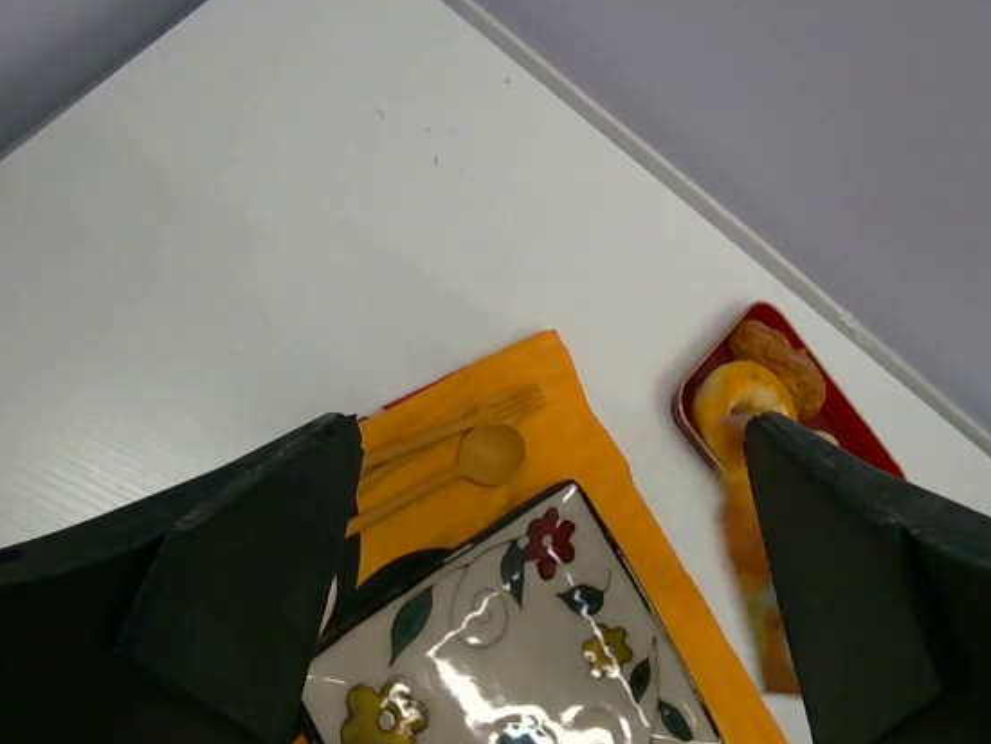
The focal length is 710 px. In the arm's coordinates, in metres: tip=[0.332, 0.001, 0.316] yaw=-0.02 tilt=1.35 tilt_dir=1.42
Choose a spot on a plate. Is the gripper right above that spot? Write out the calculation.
Plate: pixel (525, 660)
Spot straight below the gripper: (296, 576)
Offset right in the image: about 0.137 m
Offset up in the image: about -0.041 m
Image right, in the arm's axes = (cos(yaw), sin(yaw)) = (cos(-0.02), sin(-0.02)) = (1.000, -0.020)
Image up, in the arm's axes = (-sin(yaw), cos(yaw)) = (0.020, 1.000)
Move = offset right * image right + offset up * image up = 0.137 * (1.000, -0.020) + (-0.041) * (0.020, 1.000) = (0.136, -0.044) m
Target = tip + move = (0.332, 0.001) + (0.136, -0.044) = (0.468, -0.043) m
Length of the move = sqrt(0.136^2 + (-0.044)^2) = 0.143 m
Lined up (within 0.02 m)? 0.143 >= 0.02, so no
